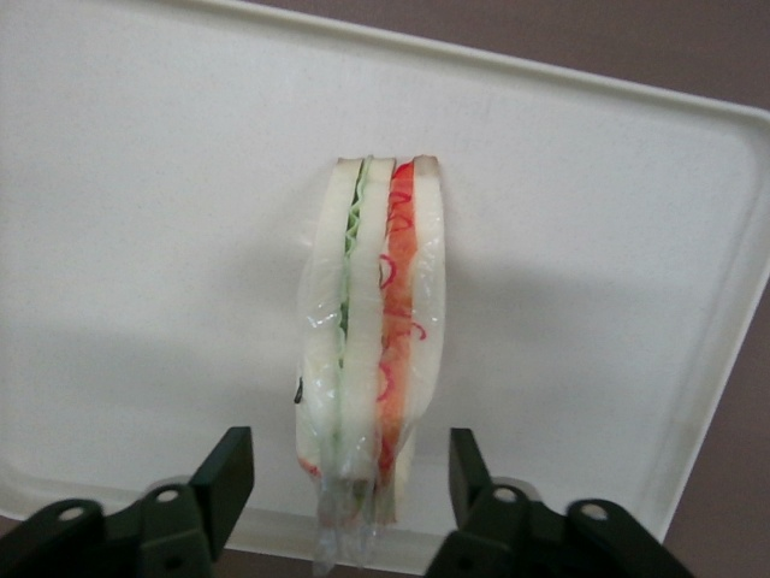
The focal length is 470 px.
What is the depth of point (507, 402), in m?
0.24
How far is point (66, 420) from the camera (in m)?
0.24
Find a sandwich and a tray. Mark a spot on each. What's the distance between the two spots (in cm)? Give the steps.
Sandwich: at (371, 349), depth ~ 15.7 cm
Tray: at (157, 204), depth ~ 21.7 cm
Offset across the image ~ 11.9 cm
Depth offset = 21.7 - 15.7 = 6.0 cm
Distance = sqrt(offset across the image**2 + depth offset**2) = sqrt(11.9**2 + 6.0**2) = 13.3 cm
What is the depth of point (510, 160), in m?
0.21
